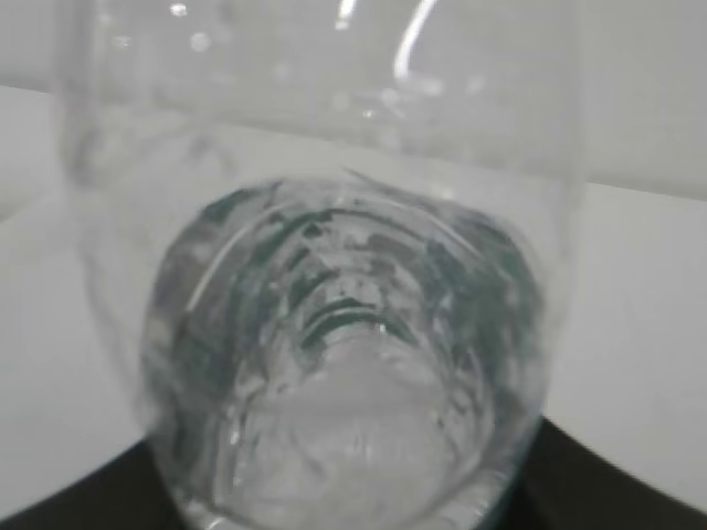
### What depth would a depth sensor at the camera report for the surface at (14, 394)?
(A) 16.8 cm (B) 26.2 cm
B

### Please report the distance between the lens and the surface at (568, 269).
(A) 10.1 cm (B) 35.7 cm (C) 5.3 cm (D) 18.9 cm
B

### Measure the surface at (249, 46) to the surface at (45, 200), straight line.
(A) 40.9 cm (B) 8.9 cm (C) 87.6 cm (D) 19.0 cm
D

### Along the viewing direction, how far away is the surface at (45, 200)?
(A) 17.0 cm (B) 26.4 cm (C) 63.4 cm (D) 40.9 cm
D

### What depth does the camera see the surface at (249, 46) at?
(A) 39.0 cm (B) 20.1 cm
A

